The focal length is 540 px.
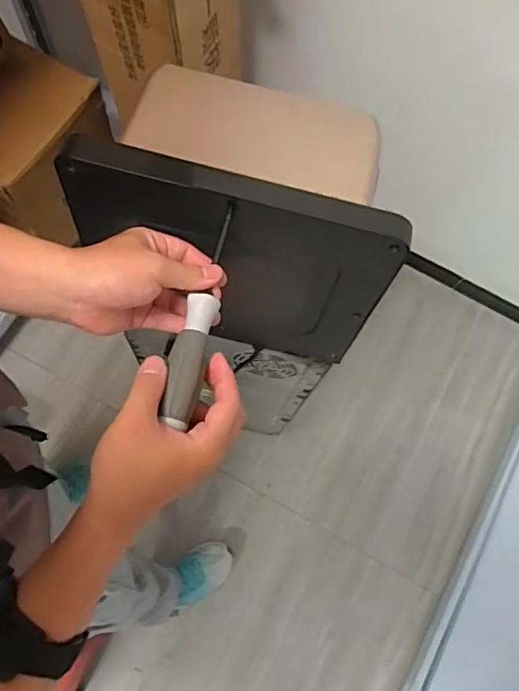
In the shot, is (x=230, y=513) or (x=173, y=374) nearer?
(x=173, y=374)

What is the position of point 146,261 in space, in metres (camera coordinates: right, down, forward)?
(-0.085, -0.063, 0.407)

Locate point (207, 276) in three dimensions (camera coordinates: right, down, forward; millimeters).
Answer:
(-42, -56, 443)

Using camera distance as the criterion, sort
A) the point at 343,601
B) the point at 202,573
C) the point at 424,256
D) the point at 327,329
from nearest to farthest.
the point at 327,329 < the point at 202,573 < the point at 343,601 < the point at 424,256

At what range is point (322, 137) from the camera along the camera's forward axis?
0.514 metres

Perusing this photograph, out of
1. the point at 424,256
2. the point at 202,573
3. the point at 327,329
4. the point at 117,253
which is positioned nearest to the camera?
the point at 117,253

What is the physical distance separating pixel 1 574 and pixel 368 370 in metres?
1.331

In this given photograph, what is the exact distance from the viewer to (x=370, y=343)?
5.367 feet

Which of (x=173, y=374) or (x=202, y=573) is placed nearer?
(x=173, y=374)

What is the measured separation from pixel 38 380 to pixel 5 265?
1.171 metres

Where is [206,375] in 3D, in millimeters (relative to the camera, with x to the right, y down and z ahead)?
(-42, 24, 431)

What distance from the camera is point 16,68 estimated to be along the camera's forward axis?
3.736 feet

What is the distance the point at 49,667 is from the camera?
13.81 inches

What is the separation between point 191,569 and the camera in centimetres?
124.4

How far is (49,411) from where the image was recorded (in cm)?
145.5

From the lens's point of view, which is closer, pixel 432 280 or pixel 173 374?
pixel 173 374

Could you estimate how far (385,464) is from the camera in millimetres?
1468

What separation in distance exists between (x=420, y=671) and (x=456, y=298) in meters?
1.011

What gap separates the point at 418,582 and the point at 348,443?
388 millimetres

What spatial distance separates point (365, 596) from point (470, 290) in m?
0.908

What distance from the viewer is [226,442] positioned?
15.79 inches

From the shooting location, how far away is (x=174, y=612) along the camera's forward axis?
1240 millimetres

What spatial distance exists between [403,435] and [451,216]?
1.942 feet
